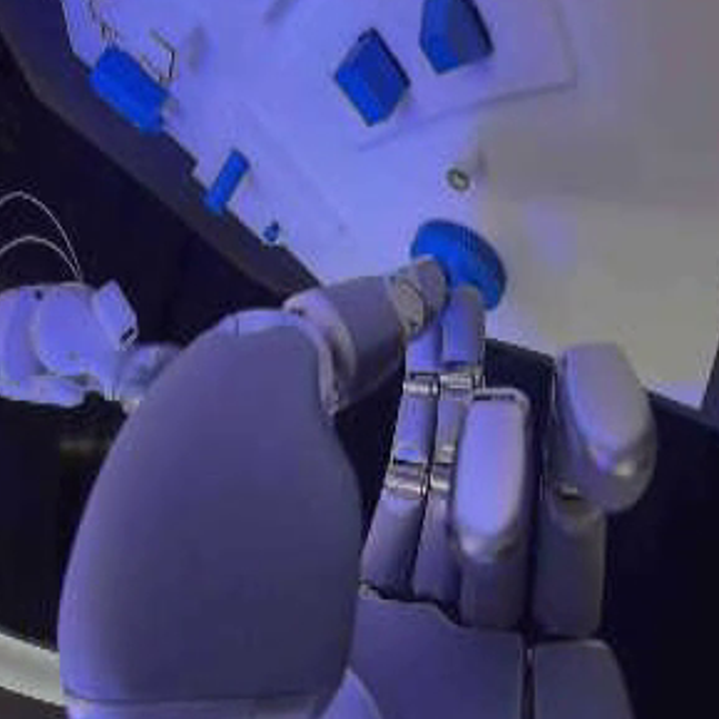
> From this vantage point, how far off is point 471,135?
About 0.117m from the camera.
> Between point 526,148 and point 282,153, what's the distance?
About 0.154m apart.
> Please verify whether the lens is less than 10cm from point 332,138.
No.
